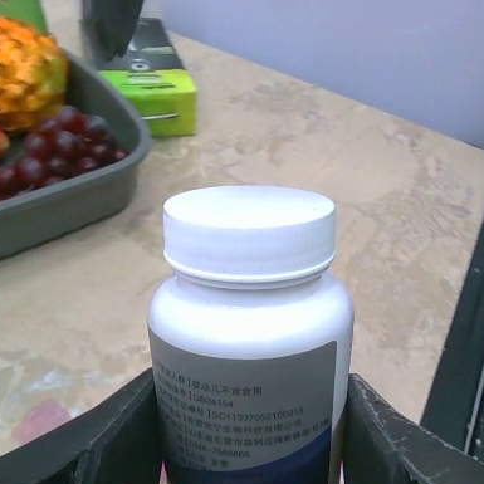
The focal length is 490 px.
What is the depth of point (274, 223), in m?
0.096
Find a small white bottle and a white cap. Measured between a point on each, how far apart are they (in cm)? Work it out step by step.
Small white bottle: pixel (252, 319), depth: about 9.9 cm
White cap: pixel (243, 234), depth: about 9.4 cm
Offset in the image plane: about 1.7 cm
Depth offset = 9.9 - 9.4 = 0.5 cm
Total distance = sqrt(offset in the image plane^2 + depth offset^2) = sqrt(1.7^2 + 0.5^2) = 1.8 cm
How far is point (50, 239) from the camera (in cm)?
40.4
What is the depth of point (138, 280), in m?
0.397
